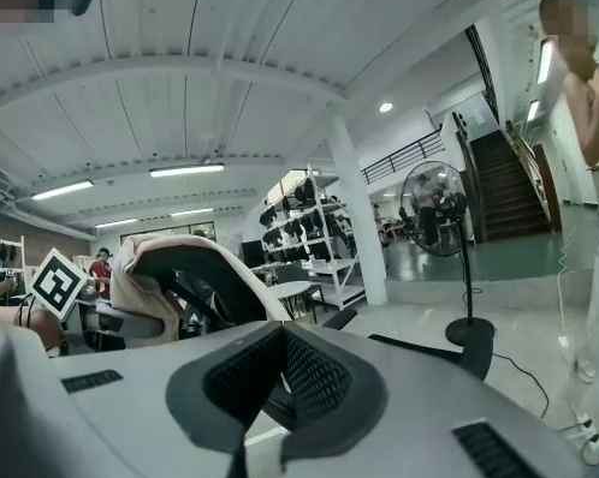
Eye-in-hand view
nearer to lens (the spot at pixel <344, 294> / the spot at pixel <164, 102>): The spot at pixel <164, 102>
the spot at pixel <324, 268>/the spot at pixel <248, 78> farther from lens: The spot at pixel <324, 268>
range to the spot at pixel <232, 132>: 241 cm
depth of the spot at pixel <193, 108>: 170 cm
